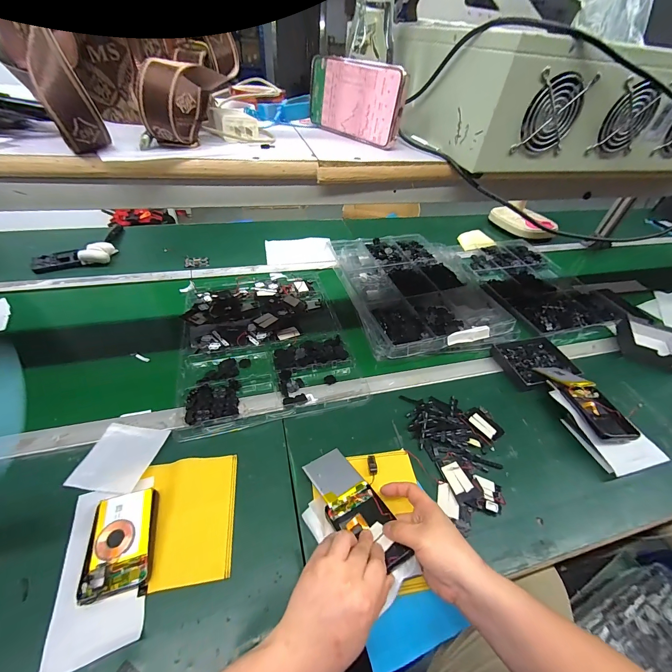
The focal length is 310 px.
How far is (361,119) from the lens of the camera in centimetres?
38.8

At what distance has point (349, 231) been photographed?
1.105 metres

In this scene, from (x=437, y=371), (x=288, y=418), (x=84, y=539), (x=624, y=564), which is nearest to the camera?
(x=84, y=539)

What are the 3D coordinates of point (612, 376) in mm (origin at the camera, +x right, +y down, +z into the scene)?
(588, 87, 655)

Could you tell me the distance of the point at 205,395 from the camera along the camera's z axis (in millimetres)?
516

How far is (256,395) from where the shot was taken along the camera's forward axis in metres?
0.554

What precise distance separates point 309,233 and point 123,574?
98.0 cm

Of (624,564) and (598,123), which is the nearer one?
(598,123)

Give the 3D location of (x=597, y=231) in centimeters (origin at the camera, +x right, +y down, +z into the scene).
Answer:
(93.5, -37.3, 110.1)

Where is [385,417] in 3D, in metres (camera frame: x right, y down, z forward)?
(0.086, 0.143, 0.540)

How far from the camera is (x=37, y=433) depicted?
467mm

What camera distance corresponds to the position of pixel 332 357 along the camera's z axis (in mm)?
613

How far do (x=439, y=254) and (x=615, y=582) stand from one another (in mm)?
836

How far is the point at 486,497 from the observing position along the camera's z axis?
442 mm

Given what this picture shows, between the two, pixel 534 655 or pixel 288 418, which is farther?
pixel 288 418

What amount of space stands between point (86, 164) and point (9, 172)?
0.061 m

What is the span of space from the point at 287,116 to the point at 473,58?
26.2 cm

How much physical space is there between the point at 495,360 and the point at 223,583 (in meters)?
0.609

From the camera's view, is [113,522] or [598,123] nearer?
[598,123]

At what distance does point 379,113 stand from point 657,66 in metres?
0.278

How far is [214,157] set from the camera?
0.299 m

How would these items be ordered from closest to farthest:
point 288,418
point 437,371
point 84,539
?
point 84,539 < point 288,418 < point 437,371

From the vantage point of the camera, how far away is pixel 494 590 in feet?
1.005
